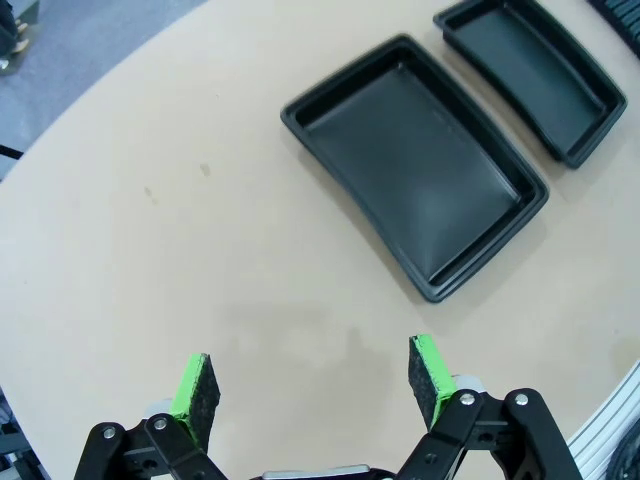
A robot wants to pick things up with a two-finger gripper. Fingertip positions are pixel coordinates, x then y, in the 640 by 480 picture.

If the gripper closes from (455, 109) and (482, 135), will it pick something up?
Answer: No

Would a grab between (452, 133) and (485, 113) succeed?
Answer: Yes

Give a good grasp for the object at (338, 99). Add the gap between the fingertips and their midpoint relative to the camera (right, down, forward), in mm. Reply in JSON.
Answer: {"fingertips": [[336, 219], [363, 179]], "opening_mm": 39, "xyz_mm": [26, -35, 281]}

